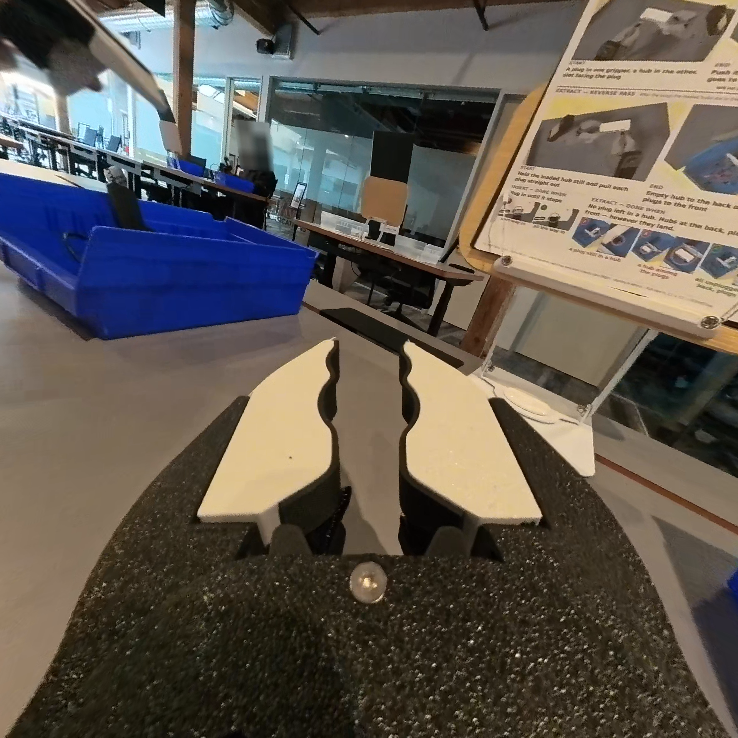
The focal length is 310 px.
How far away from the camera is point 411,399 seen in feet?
0.31

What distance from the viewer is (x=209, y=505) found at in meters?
0.06

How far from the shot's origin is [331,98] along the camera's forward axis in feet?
14.35

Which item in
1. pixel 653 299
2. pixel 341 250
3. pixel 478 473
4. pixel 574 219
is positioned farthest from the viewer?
pixel 341 250

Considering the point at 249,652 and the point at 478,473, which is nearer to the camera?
the point at 249,652

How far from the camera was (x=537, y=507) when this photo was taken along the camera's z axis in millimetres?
63

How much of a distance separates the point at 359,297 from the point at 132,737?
3969 mm

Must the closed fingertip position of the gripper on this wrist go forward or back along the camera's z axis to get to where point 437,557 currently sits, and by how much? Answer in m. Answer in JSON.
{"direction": "back", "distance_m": 0.091}

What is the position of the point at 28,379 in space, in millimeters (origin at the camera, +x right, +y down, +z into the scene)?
(-238, 8, 216)

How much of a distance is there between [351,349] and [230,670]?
1.307 ft

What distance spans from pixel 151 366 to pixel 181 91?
5.65m

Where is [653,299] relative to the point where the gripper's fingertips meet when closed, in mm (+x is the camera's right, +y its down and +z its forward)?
(279, -58, 161)

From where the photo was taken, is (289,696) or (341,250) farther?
(341,250)

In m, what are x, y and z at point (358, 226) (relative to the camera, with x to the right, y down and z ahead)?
(-0.071, -0.960, 2.081)

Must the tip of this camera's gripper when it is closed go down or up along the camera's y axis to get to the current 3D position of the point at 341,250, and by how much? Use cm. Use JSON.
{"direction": "up", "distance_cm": 77.8}

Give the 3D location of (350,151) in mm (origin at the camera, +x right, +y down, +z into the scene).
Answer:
(-264, -3082, 4382)

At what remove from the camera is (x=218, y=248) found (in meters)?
0.32

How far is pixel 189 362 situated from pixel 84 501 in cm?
15.8

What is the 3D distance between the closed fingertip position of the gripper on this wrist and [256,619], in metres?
0.11

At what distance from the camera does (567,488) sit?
6.7 centimetres

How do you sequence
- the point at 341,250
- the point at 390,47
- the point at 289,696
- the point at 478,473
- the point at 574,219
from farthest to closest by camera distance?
1. the point at 390,47
2. the point at 341,250
3. the point at 574,219
4. the point at 478,473
5. the point at 289,696

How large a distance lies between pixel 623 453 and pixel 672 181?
29.9 cm

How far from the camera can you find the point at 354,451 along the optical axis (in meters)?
0.24

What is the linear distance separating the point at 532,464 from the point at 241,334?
0.37m

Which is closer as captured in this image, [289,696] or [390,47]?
[289,696]

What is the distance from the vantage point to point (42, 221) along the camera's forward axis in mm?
352

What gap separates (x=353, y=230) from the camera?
6.922ft
